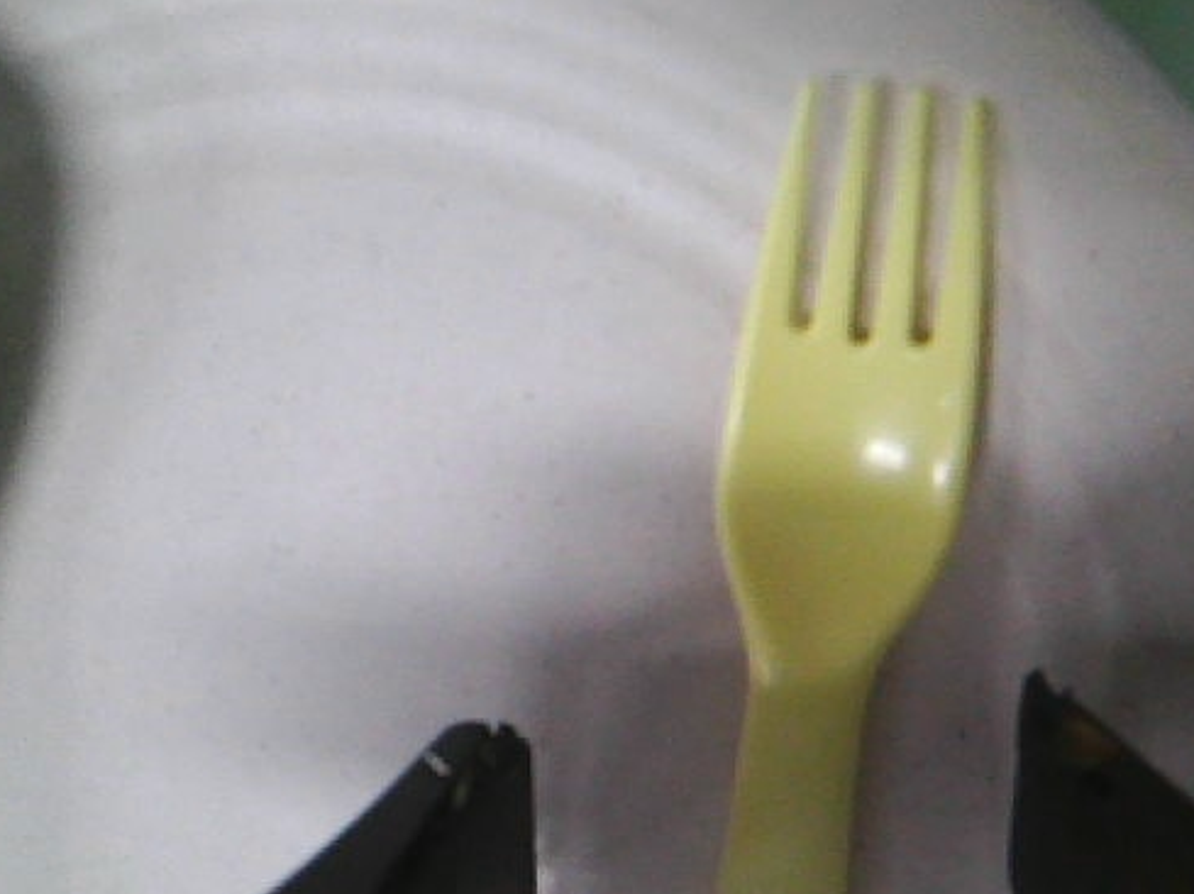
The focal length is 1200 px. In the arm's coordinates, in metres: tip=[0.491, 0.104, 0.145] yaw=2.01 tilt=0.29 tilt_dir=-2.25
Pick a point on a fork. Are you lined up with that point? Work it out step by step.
Fork: at (850, 440)
Going straight down, the gripper lands at: (784, 768)
Offset right in the picture ≈ 0.009 m
Offset up in the picture ≈ 0.035 m
Picture right, in the arm's axes = (cos(yaw), sin(yaw)) = (cos(2.01), sin(2.01)) = (-0.425, 0.905)
Picture up, in the arm's axes = (-sin(yaw), cos(yaw)) = (-0.905, -0.425)
Move = offset right × picture right + offset up × picture up = 0.009 × (-0.425, 0.905) + 0.035 × (-0.905, -0.425) = (-0.036, -0.007) m
Target = tip + move = (0.491, 0.104) + (-0.036, -0.007) = (0.455, 0.097) m
Length of the move = √((-0.036)² + (-0.007)²) = 0.037 m
Lined up (within 0.02 m)? 0.037 ≥ 0.02, so no
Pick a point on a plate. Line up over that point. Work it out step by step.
Plate: at (367, 211)
Going straight down, the gripper lands at: (784, 768)
Offset right in the picture ≈ -0.044 m
Offset up in the picture ≈ 0.060 m
Picture right, in the arm's axes = (cos(yaw), sin(yaw)) = (cos(2.01), sin(2.01)) = (-0.425, 0.905)
Picture up, in the arm's axes = (-sin(yaw), cos(yaw)) = (-0.905, -0.425)
Move = offset right × picture right + offset up × picture up = -0.044 × (-0.425, 0.905) + 0.060 × (-0.905, -0.425) = (-0.036, -0.065) m
Target = tip + move = (0.491, 0.104) + (-0.036, -0.065) = (0.455, 0.039) m
Length of the move = √((-0.036)² + (-0.065)²) = 0.074 m
Lined up to begin with (within 0.02 m)? 0.074 ≥ 0.02, so no
